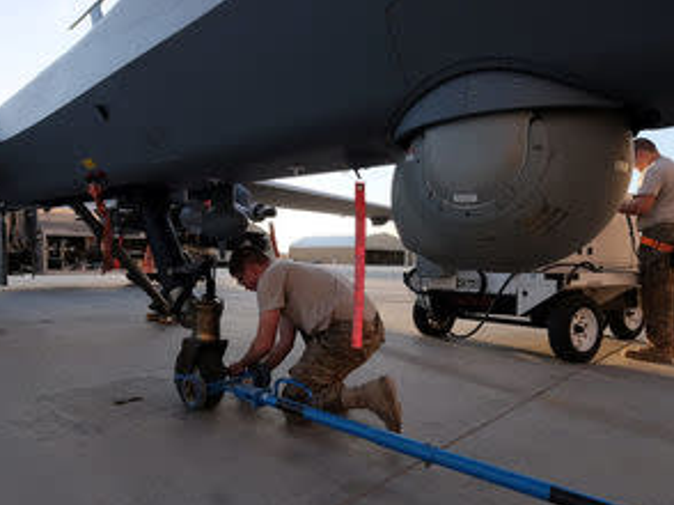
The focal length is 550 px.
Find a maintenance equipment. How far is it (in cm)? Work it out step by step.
Pixel: (542, 294)
Edges: (413, 306), (638, 288)
Apparent size = √((638 - 413)² + (306 - 288)²) = 226 px
True size ≈ 186.9 cm
Distance from the camera = focal length · true size / apparent size = 550 · 186.9 / 226 = 454.8 cm
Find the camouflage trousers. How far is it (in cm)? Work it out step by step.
Pixel: (668, 288)
Edges: (668, 226), (668, 347)
Apparent size = 347 - 226 = 121 px
True size ≈ 95.2 cm
Distance from the camera = focal length · true size / apparent size = 550 · 95.2 / 121 = 432.7 cm
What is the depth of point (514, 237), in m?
1.917
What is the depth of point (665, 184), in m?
4.120
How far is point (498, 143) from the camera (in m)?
1.883
